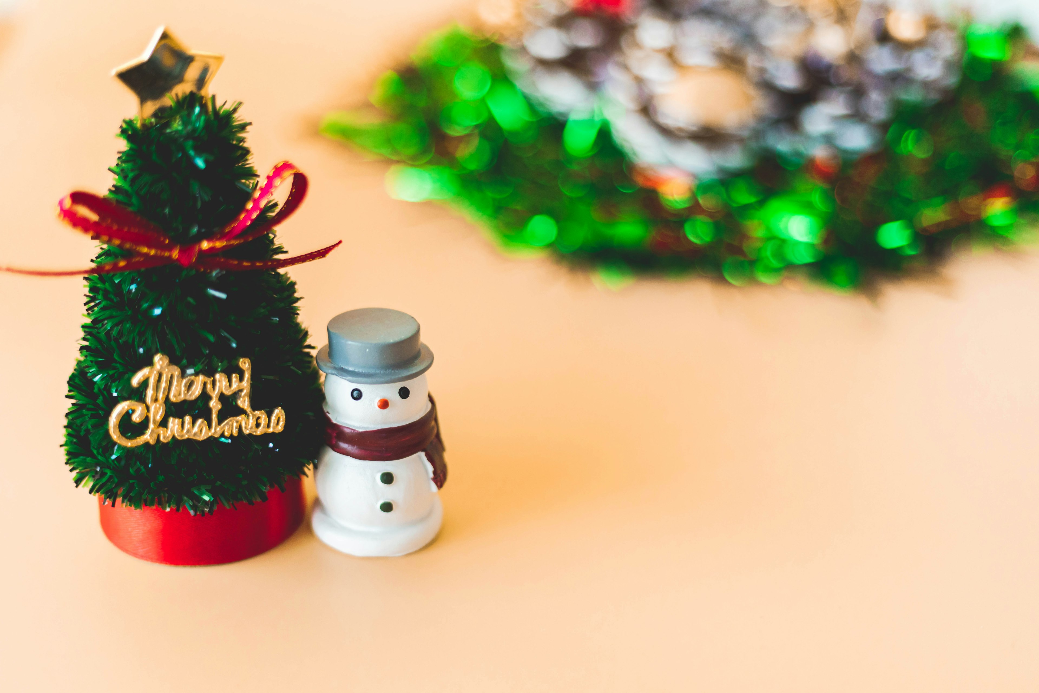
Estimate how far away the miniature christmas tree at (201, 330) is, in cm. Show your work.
Opposite edges: (168, 33), (174, 510)
True size ≈ 9.1 cm
Apparent size = √((174 - 168)² + (510 - 33)²) = 477 px
Focal length ≈ 2520 px
Distance from the camera = focal length · true size / apparent size = 2520 · 9.1 / 477 = 48.1 cm
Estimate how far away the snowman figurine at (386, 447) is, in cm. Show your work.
Opposite edges: (385, 308), (377, 556)
True size ≈ 4.9 cm
Apparent size = √((385 - 377)² + (556 - 308)²) = 248 px
Distance from the camera = focal length · true size / apparent size = 2520 · 4.9 / 248 = 49.8 cm
